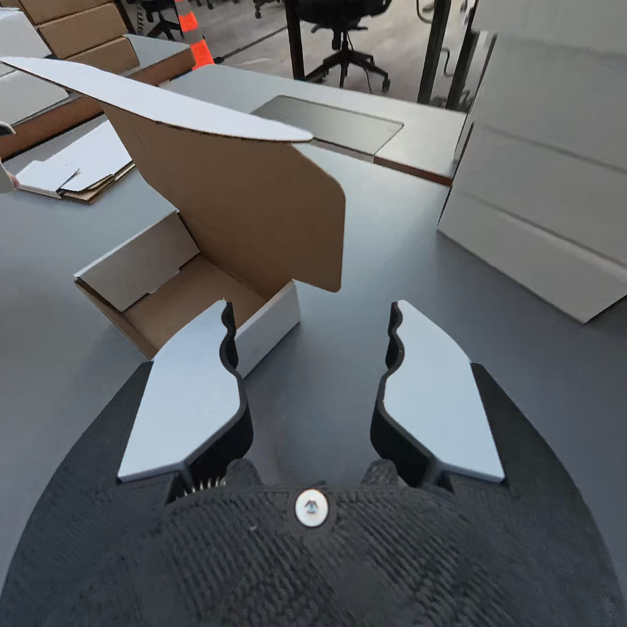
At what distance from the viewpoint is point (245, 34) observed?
3205 millimetres

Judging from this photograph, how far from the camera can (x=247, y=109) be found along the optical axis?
49.2 cm

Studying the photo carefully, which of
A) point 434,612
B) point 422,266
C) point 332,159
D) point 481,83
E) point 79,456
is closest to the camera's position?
point 434,612

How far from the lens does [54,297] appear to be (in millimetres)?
289

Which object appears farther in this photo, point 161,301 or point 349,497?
point 161,301

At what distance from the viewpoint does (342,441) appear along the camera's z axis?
7.65 inches

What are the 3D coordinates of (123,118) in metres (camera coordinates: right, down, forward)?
(-0.133, -0.137, 0.194)

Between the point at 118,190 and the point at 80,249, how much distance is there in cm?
11.6

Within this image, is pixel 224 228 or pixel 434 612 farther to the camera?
pixel 224 228

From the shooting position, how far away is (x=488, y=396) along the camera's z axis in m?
0.076

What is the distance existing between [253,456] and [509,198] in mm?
276

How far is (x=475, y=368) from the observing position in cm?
8.6

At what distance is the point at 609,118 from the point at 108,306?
379mm

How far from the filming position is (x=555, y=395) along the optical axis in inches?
7.87

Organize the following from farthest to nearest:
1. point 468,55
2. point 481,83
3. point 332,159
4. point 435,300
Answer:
point 468,55 > point 332,159 > point 435,300 > point 481,83

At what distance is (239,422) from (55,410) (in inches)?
9.80

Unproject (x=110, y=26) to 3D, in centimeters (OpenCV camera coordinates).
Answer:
(-39.0, -55.1, 53.3)

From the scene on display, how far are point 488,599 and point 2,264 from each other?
0.495m

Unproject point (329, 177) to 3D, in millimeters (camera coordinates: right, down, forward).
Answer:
(7, -58, 118)

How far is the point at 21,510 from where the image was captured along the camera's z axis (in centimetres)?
18.5

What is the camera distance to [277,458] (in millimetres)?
192

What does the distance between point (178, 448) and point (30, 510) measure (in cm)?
22.7

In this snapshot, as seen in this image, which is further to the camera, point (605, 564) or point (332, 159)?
point (332, 159)
